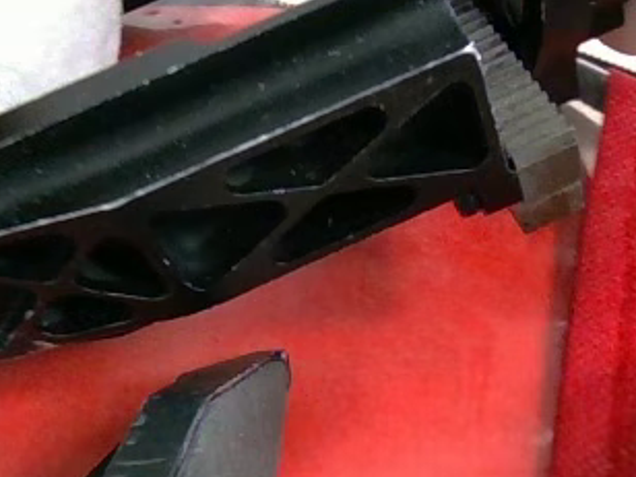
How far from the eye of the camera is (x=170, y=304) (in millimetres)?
91

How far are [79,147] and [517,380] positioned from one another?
0.07m

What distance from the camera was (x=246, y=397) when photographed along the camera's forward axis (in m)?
0.09

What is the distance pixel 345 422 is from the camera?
0.12 m

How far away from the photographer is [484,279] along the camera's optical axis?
130 mm

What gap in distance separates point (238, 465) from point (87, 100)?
1.51 inches

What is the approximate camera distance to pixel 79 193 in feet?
0.26

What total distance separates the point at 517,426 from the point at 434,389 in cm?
1.3

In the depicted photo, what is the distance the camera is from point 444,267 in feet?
0.43

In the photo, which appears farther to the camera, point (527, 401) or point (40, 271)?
point (527, 401)

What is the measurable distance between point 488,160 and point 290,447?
5.1cm

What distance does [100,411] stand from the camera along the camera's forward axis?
114mm

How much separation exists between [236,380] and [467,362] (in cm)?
4.6

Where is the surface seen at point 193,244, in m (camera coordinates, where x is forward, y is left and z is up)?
(0.088, 0.013, -0.001)

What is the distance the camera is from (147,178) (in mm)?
78

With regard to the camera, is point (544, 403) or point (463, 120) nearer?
point (463, 120)

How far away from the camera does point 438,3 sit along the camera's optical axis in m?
0.08

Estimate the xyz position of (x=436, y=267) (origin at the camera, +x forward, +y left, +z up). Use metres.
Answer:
(0.132, -0.019, -0.005)

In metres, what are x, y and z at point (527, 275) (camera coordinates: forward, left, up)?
(0.131, -0.034, -0.006)

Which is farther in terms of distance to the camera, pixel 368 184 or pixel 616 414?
pixel 616 414
